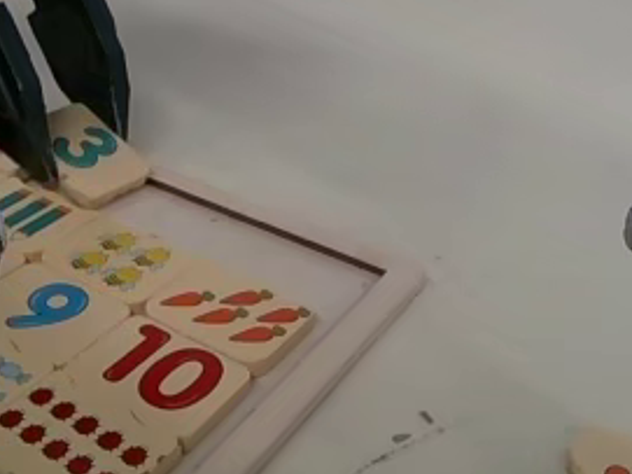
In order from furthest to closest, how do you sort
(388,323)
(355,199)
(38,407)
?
(355,199) > (388,323) > (38,407)

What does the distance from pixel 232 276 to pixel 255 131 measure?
0.092 metres

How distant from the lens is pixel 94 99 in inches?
11.03

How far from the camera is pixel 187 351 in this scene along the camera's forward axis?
21.0 centimetres

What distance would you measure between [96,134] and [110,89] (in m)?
0.015

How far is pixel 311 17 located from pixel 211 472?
0.921 ft

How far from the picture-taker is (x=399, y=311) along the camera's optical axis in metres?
0.237

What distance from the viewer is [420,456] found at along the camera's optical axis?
7.73 inches

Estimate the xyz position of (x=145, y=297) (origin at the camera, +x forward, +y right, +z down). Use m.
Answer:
(0.225, -0.044, 0.015)

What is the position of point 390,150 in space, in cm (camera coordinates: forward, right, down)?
(31.2, 2.4, -3.0)

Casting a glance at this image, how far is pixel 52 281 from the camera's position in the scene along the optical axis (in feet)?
0.744

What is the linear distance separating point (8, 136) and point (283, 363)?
10.6cm

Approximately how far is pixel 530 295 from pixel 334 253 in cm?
5.4

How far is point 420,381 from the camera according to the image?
0.708 ft

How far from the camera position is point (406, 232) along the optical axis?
0.888ft

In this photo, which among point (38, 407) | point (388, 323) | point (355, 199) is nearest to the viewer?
point (38, 407)

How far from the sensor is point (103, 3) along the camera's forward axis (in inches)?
10.82

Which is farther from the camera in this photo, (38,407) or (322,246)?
(322,246)

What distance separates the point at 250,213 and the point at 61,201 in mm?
56

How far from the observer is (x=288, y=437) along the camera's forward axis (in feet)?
0.642

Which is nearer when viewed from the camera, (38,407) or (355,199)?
(38,407)

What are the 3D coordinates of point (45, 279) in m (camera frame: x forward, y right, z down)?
(0.227, -0.070, 0.010)
